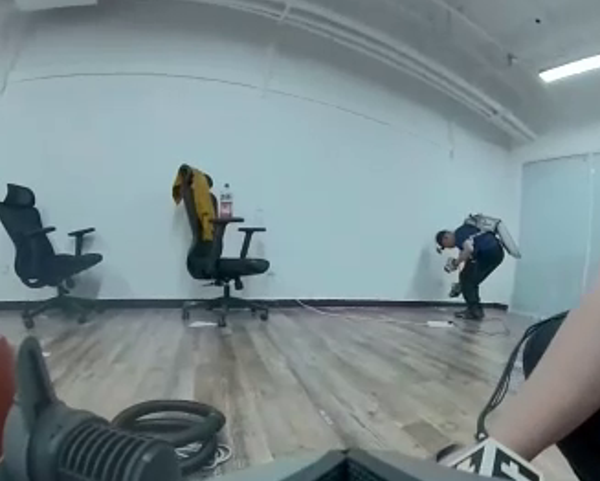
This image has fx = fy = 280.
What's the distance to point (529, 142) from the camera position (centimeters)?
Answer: 372.7 cm
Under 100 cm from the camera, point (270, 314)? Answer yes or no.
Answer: No
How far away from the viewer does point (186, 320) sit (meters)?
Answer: 2.005 m
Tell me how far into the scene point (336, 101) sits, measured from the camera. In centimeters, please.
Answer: 309.9 cm
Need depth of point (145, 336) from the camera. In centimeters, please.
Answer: 153.8 cm
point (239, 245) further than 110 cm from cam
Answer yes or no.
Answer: Yes
